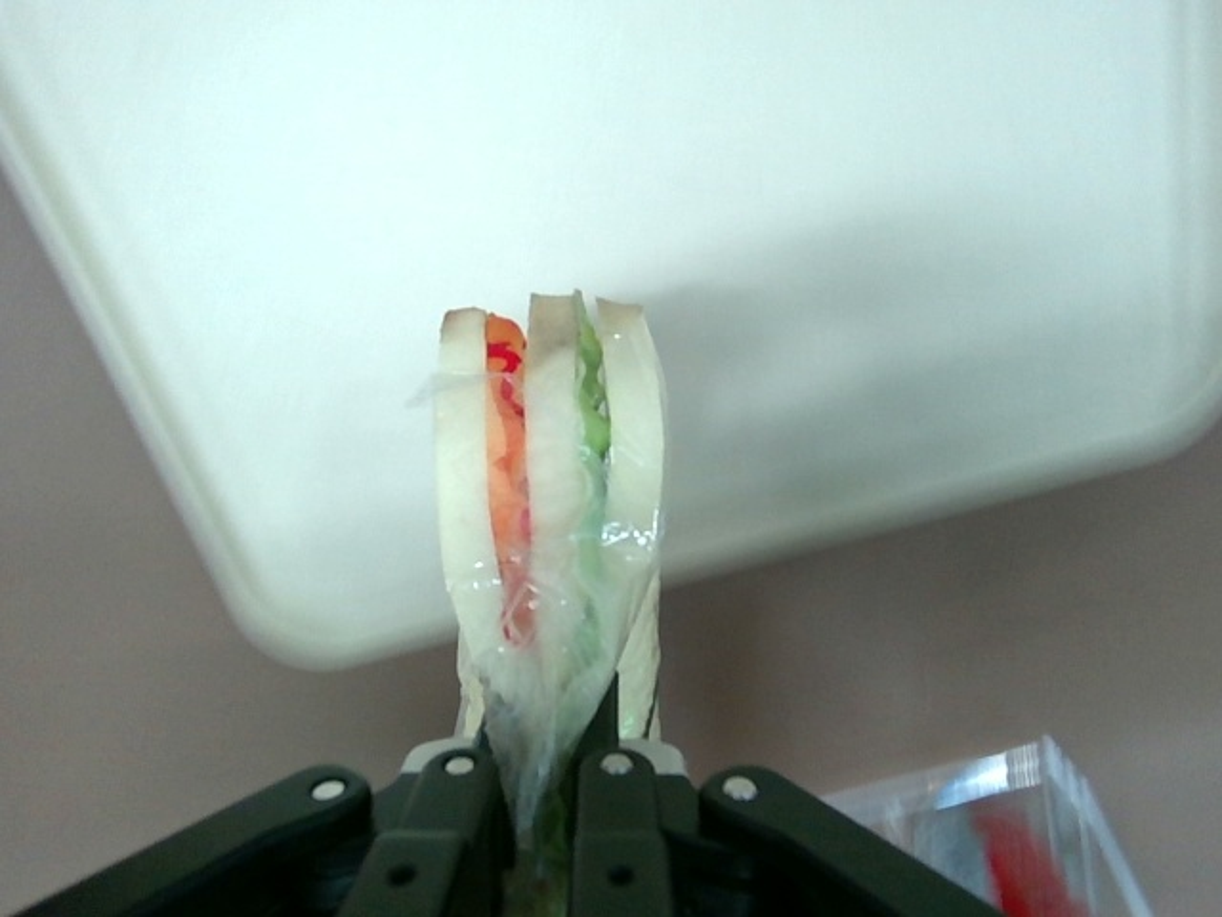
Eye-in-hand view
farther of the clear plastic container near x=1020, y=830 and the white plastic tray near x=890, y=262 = clear plastic container
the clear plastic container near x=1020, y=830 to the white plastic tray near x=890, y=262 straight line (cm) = 24.5
